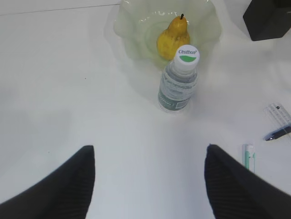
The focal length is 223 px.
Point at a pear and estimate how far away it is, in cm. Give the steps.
Position in the image: (173, 36)
Edge pixels: (158, 52), (187, 25)
Size in the image = √((187 − 158)² + (52 − 25)²) = 40 px
Real size ≈ 7.7 cm
Depth = focal length × real size ÷ size in the image = 223 × 7.7 ÷ 40 = 42.9 cm
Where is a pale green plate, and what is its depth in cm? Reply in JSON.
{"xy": [131, 27], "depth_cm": 49.4}
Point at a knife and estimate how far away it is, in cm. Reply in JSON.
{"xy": [248, 157], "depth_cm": 41.0}
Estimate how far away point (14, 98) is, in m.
0.46
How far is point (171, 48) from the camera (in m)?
0.44
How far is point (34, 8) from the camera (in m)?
0.54
